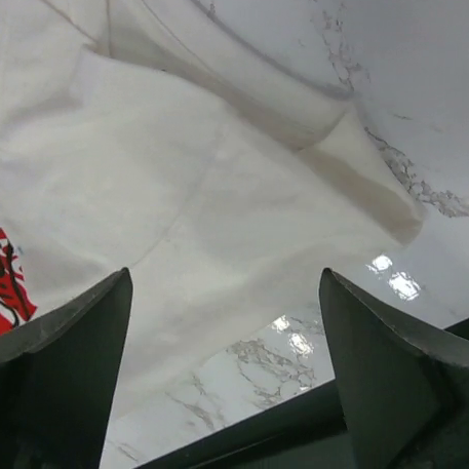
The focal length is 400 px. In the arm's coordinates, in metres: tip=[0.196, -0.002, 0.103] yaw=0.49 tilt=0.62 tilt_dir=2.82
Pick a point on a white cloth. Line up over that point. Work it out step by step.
White cloth: at (54, 148)
Spot straight below the gripper: (297, 200)
Error right in the picture ≈ -0.176 m
Error up in the picture ≈ 0.012 m
Picture right, in the arm's axes = (cos(yaw), sin(yaw)) = (cos(0.49), sin(0.49)) = (0.882, 0.471)
Picture up, in the arm's axes = (-sin(yaw), cos(yaw)) = (-0.471, 0.882)
Move = error right × picture right + error up × picture up = -0.176 × (0.882, 0.471) + 0.012 × (-0.471, 0.882) = (-0.161, -0.072) m
New position = tip + move = (0.196, -0.002) + (-0.161, -0.072) = (0.035, -0.074) m
Distance to move = √((-0.161)² + (-0.072)²) = 0.176 m
Lined up before moving (within 0.02 m)? 0.176 ≥ 0.02, so no
